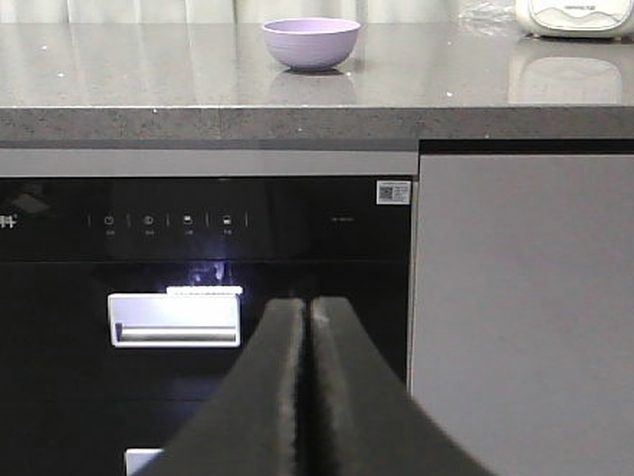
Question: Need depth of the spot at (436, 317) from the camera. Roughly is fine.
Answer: 0.90 metres

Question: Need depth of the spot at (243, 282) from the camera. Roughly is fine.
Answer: 0.89 metres

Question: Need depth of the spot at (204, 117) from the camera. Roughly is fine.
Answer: 0.78 metres

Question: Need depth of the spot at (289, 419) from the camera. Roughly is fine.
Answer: 0.08 metres

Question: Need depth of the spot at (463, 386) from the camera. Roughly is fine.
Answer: 0.94 metres

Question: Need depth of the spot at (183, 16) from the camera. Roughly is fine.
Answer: 1.37 metres

